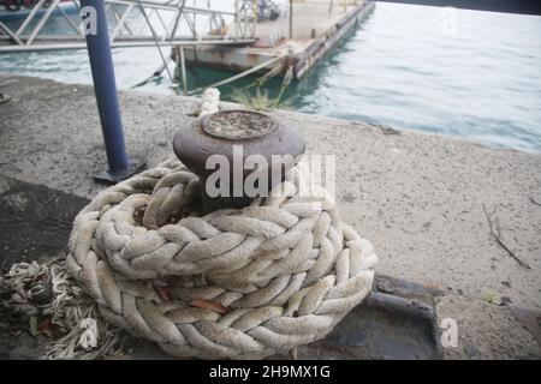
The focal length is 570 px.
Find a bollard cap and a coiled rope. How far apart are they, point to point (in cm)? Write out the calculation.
Bollard cap: at (237, 142), depth ≈ 164.5 cm
Coiled rope: at (218, 265), depth ≈ 168.7 cm
Gap in the image plane ≈ 36.8 cm
Depth gap = 168.7 − 164.5 = 4.2 cm
Straight-line distance = √(gap in the image plane² + depth gap²) = √(36.8² + 4.2²) = 37.0 cm
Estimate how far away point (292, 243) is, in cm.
171.8
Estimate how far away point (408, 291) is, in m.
2.099
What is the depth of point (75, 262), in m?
1.895
